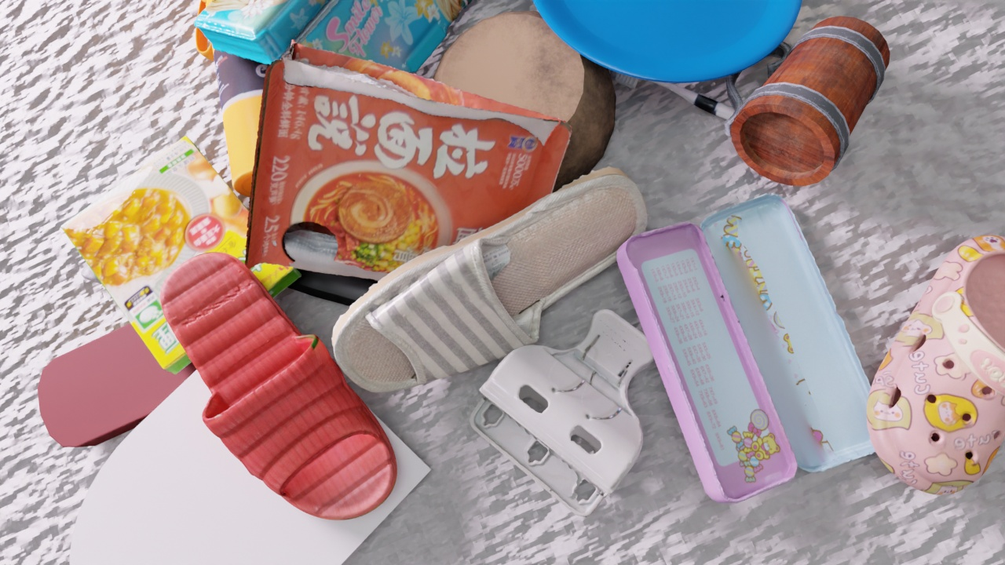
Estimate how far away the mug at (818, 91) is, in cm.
55.7
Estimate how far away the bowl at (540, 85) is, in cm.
60.1
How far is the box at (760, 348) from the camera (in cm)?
55.3
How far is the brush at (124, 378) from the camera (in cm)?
63.6
